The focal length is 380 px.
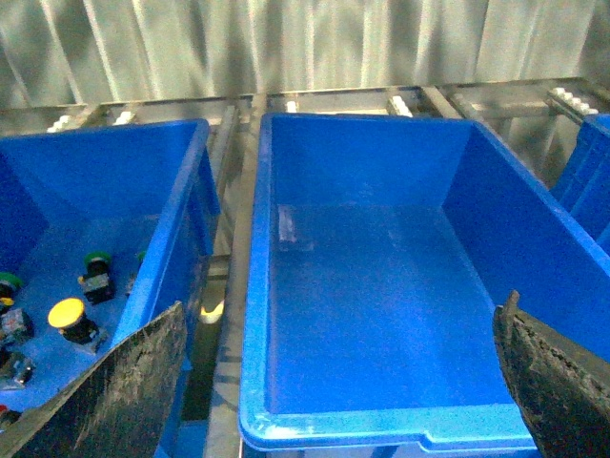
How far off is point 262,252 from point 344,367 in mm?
192

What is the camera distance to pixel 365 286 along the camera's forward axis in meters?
0.56

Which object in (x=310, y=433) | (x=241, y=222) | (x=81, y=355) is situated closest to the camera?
(x=310, y=433)

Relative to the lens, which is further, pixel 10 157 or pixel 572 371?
pixel 10 157

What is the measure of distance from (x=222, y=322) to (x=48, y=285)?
0.28 m

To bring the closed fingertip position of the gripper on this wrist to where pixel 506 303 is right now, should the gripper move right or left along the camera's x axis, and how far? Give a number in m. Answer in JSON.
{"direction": "right", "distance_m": 0.042}

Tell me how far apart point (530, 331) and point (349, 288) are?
470mm

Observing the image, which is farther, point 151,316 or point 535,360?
point 151,316

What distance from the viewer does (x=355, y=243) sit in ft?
2.07

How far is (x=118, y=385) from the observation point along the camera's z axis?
0.242ft

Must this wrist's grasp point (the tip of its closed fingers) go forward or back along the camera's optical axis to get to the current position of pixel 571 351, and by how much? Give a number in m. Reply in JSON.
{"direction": "back", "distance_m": 0.023}

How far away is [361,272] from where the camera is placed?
1.896 ft

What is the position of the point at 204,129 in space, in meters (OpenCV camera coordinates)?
(-0.155, -0.161, 0.583)

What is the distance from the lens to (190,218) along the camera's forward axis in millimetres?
495

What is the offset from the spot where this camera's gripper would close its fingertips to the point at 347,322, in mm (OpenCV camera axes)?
(48, 95, 400)

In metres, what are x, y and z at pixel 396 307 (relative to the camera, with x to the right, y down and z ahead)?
(0.126, 0.103, 0.528)

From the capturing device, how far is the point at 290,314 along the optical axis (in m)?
0.51

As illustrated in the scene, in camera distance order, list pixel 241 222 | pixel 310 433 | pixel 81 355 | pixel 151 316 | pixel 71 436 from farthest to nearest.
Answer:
pixel 241 222 → pixel 81 355 → pixel 151 316 → pixel 310 433 → pixel 71 436

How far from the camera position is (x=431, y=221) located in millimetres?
680

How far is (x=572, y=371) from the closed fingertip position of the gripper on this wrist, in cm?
5.2

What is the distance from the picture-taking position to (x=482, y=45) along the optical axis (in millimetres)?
1007

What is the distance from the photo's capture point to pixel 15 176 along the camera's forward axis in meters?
0.61

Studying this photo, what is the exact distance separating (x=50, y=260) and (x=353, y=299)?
1.580 feet

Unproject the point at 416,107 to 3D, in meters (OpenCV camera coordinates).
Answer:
(0.304, -0.344, 1.031)

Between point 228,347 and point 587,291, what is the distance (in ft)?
1.26

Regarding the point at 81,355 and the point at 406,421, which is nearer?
the point at 406,421

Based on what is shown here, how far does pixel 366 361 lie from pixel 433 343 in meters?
0.09
